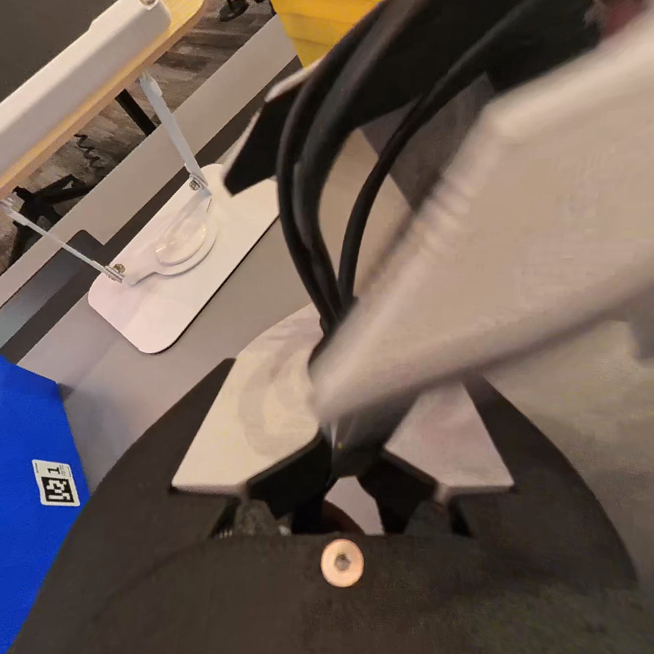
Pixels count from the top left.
Less than 23 cm from the camera: is that where point [204, 291] is?

no

Quick sanity check: point [153, 91] more than 10 cm out from the camera?

yes

What is the distance between the camera and point [160, 442]? Report lengths in centimetres. Round it.

7 cm

Work out how far point [14, 584] is from the camera's viewpoint. Report lengths in centimetres. Round it.

19 cm

